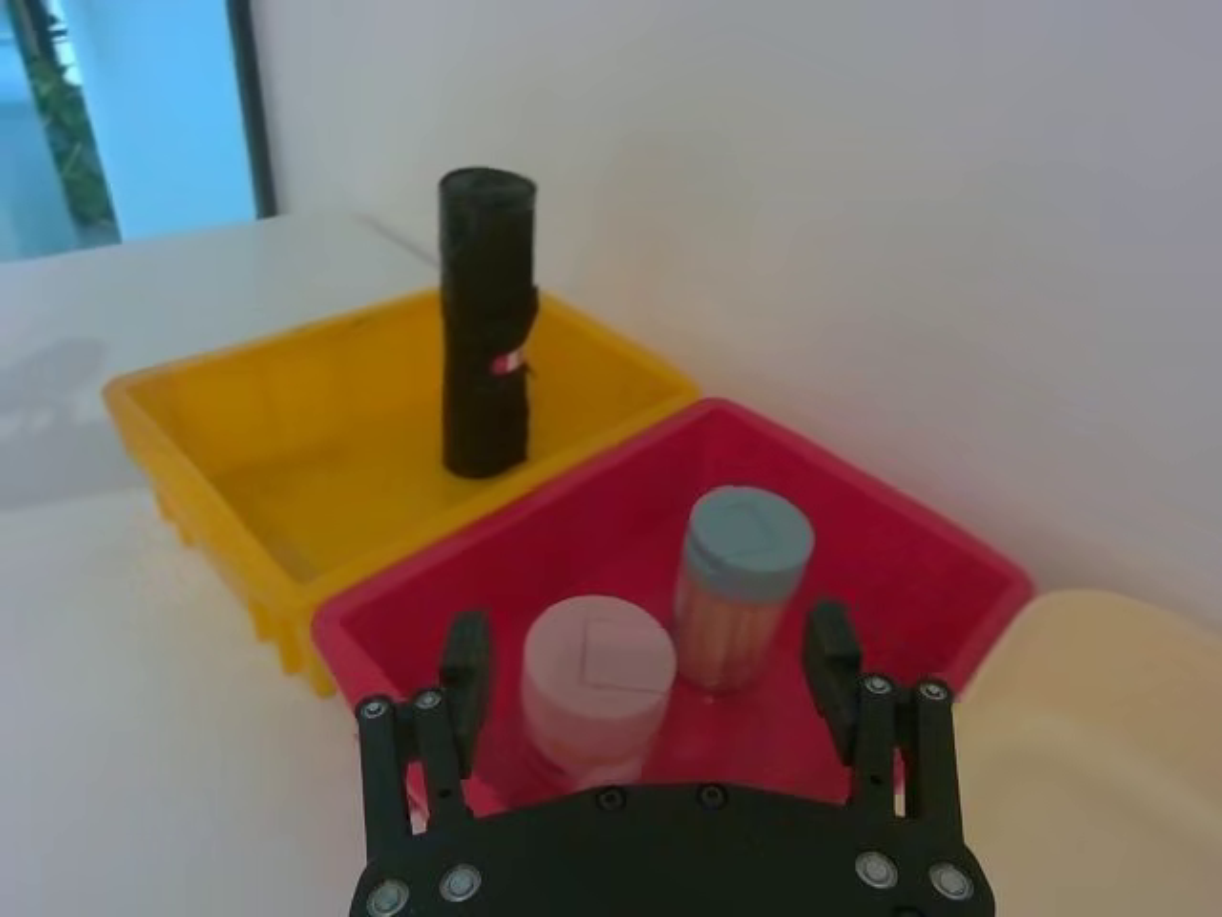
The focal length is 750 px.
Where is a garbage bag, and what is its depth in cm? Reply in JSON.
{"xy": [485, 323], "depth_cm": 36.3}
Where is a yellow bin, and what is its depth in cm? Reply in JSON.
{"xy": [266, 459], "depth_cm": 42.6}
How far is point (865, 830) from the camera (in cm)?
10.5
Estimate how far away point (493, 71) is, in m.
0.51
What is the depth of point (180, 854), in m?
0.27
